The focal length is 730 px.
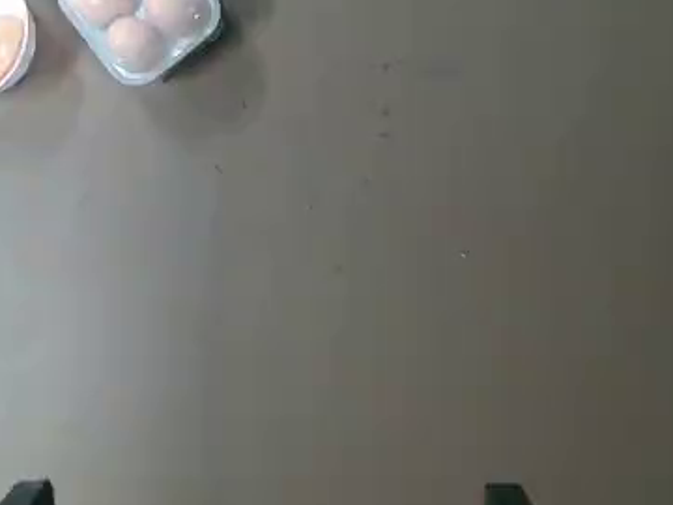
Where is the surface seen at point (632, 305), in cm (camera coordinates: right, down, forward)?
(24.7, 4.4, 61.2)

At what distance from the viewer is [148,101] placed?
0.60 m

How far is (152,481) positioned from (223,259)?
20.3 centimetres

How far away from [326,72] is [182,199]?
160 mm

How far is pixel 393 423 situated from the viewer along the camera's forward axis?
619 mm

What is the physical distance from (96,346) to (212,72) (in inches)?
9.96

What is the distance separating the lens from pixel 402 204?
60.5 cm

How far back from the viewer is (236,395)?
61.7cm

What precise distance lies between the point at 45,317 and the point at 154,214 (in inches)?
5.09

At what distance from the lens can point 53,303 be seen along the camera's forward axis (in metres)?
0.61

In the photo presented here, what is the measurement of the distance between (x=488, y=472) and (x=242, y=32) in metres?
0.42

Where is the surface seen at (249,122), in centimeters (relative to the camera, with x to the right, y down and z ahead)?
(-7.3, -10.8, 59.9)

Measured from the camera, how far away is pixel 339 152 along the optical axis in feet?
1.97

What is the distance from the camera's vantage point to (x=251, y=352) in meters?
0.61

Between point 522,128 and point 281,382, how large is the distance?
0.961 feet

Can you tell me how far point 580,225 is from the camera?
0.61 metres

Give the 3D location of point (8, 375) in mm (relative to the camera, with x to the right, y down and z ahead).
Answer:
(-283, 106, 615)

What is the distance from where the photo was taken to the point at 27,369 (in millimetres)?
615
